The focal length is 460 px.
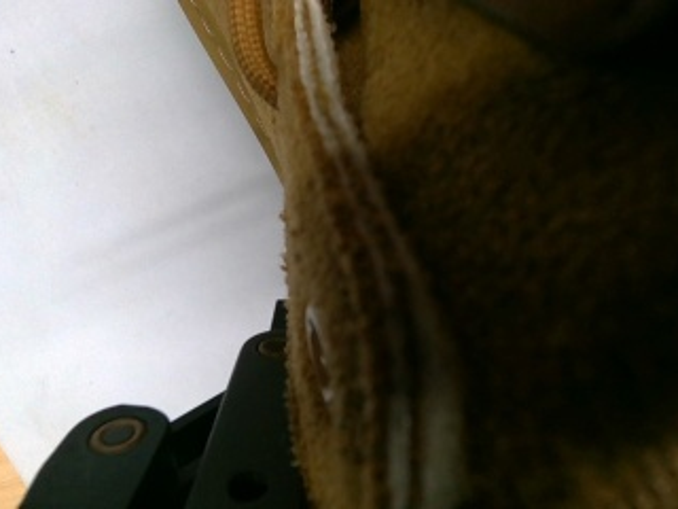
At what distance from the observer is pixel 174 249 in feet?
0.571

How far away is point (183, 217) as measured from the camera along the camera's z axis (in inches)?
6.74

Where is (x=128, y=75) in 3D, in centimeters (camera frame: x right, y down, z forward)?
(-7.3, -6.2, 15.8)

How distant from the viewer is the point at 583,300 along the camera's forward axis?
4.2cm

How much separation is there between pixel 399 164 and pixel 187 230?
13.4cm

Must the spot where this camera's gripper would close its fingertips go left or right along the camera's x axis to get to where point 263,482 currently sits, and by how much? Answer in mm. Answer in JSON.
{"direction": "left", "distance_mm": 18}

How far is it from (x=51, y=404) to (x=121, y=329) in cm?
4.7

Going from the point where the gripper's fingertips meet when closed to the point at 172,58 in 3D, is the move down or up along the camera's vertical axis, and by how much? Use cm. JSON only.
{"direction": "up", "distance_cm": 7.5}

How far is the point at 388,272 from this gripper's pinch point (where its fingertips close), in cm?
6.2

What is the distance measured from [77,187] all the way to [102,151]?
17mm

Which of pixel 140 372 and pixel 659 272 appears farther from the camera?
pixel 140 372

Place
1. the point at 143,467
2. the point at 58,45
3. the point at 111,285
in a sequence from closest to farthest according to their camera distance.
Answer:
the point at 143,467
the point at 58,45
the point at 111,285

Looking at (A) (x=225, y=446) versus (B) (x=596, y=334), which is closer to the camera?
(B) (x=596, y=334)

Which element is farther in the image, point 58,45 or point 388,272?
point 58,45

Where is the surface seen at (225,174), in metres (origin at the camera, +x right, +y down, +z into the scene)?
(-0.042, -0.029, 0.168)

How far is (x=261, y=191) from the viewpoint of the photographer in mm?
170

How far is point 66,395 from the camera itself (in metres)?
0.188

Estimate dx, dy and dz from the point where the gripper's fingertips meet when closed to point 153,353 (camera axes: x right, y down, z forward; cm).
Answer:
(-8.3, 3.2, 7.1)

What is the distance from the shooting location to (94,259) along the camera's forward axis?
174 millimetres

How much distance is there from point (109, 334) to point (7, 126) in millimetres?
84

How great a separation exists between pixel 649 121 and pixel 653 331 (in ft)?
0.059

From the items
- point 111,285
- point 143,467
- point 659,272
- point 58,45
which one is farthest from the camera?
point 111,285

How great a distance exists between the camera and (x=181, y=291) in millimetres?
178

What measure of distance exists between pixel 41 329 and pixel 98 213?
0.055m

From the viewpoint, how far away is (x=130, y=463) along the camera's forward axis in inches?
2.46

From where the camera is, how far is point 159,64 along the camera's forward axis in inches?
6.21

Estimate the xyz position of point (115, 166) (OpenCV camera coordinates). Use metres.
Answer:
(-0.081, -0.032, 0.166)
